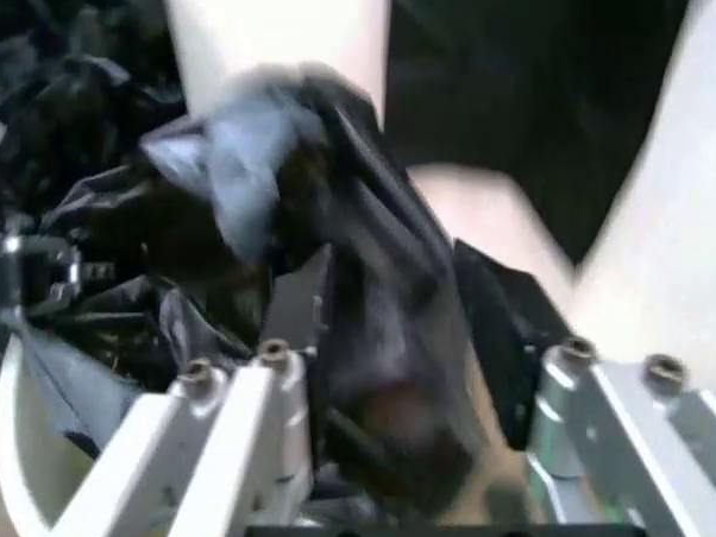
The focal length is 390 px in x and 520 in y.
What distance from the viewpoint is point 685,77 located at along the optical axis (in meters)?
0.358

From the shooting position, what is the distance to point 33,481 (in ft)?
0.687

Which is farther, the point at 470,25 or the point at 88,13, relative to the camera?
the point at 88,13

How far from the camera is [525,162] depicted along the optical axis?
0.452 m

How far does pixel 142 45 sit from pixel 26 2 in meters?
0.152

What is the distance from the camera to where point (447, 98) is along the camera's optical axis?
44.3cm

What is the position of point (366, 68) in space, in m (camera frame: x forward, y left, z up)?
(0.526, -0.012, 0.205)

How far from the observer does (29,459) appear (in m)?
0.210

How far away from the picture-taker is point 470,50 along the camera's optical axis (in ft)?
1.335

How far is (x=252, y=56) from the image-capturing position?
2.038 ft

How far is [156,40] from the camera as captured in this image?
67.3 centimetres

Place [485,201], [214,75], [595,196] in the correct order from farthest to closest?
[214,75] → [485,201] → [595,196]

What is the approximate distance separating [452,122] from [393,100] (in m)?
0.074

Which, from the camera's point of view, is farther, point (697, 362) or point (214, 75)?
point (214, 75)

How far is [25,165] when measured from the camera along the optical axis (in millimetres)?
597

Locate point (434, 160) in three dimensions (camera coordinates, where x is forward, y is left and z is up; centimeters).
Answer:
(49.9, -9.8, 10.4)

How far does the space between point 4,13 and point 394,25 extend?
579mm

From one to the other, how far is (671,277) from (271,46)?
0.578m

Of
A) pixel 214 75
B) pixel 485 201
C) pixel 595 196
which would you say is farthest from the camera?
pixel 214 75

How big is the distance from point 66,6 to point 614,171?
0.750 metres

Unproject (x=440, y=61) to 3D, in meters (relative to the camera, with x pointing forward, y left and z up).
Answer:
(0.422, -0.090, 0.170)

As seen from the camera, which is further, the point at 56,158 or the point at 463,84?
the point at 56,158

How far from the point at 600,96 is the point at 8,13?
2.552 ft
